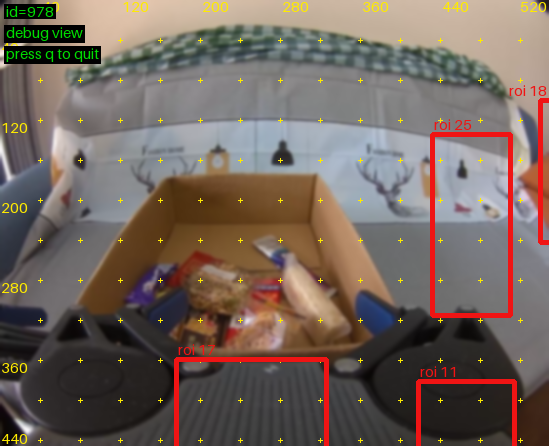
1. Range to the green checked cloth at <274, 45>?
21.7 inches
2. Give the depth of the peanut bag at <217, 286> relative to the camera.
11.5 inches
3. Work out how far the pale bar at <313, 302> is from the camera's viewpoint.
10.7 inches
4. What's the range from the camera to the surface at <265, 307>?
11.9 inches
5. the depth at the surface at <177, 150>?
24.5 inches
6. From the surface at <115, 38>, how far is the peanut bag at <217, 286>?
37.3 inches
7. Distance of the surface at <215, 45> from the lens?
20.9 inches
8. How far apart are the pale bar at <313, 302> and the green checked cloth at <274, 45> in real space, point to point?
25.0 inches
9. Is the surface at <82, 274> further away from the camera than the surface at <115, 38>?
No
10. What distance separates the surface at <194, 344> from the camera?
9.7 inches
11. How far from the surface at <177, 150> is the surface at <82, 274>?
15.6 inches
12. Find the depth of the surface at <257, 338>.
8.4 inches
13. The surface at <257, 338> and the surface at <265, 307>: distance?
3.5 inches
